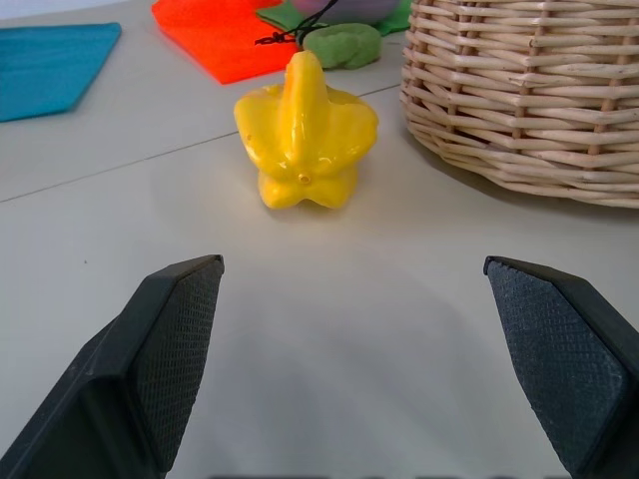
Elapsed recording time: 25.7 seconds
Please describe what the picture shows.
The picture shows a light-coloured tabletop viewed between two dark gripper fingers, with a shiny yellow star-shaped object, a wicker basket and several pieces of coloured cloth on it.
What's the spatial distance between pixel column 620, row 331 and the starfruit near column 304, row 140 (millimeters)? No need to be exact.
136
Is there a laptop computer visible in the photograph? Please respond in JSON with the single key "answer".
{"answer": "no"}
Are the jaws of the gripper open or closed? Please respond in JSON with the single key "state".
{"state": "open"}
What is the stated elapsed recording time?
The stated elapsed recording time is 25.7 seconds.
